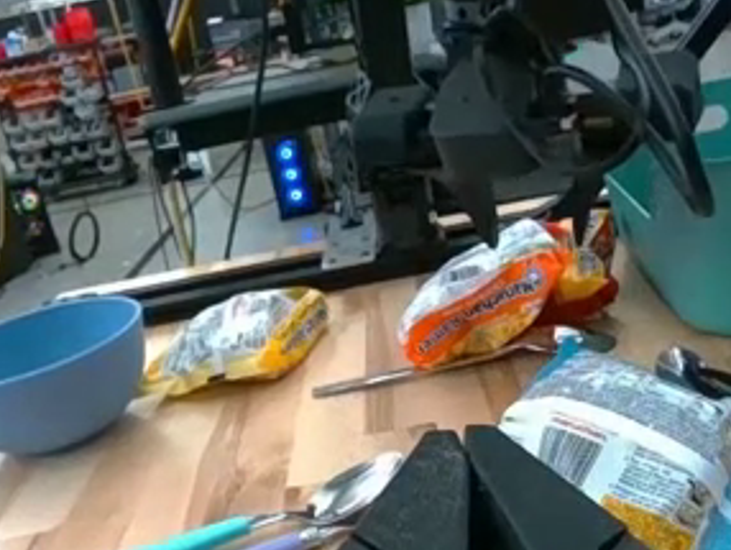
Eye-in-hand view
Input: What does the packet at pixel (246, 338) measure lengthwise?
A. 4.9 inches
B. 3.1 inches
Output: A. 4.9 inches
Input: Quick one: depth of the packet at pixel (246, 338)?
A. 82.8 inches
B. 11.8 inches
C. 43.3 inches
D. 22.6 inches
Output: D. 22.6 inches
